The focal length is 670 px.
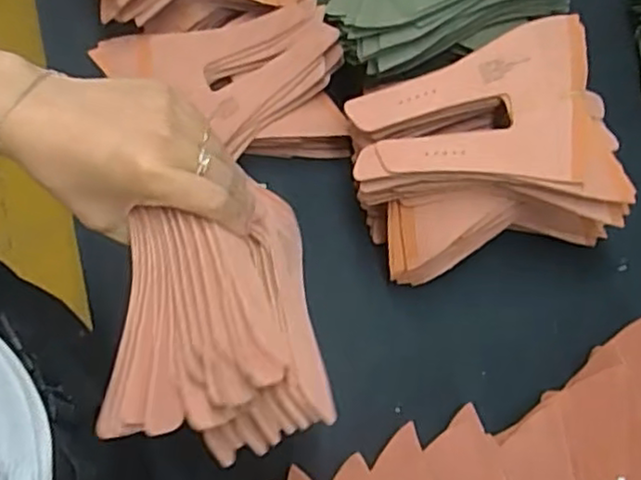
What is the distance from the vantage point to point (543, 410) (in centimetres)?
51.0

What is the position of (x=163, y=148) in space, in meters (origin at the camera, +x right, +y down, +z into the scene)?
(-0.083, -0.049, 0.368)

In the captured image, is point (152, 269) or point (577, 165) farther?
point (577, 165)

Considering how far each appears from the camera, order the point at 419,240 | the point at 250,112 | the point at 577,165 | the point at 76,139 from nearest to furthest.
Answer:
the point at 76,139, the point at 577,165, the point at 419,240, the point at 250,112

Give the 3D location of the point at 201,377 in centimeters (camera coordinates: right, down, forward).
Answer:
(-5.9, 7.0, 34.6)

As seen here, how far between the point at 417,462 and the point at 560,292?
8.22 inches

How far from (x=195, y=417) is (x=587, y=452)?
0.316 metres

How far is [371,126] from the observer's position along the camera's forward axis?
0.524 metres

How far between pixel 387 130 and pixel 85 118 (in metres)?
0.236

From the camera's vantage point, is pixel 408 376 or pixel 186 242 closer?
pixel 186 242

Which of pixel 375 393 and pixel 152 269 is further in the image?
pixel 375 393

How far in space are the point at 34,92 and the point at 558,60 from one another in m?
0.375

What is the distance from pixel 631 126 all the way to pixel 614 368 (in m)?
0.252

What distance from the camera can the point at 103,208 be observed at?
0.384 m

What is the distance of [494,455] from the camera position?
19.82 inches

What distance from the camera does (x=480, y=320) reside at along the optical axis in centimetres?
59.0

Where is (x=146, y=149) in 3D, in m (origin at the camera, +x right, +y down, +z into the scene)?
(-0.091, -0.048, 0.362)

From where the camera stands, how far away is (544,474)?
490 mm

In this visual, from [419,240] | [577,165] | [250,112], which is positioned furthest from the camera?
[250,112]

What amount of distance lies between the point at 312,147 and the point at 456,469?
1.060 feet

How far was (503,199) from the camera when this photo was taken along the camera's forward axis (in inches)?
21.06

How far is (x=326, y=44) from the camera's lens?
60.9 cm

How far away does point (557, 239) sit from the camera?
59.2 cm
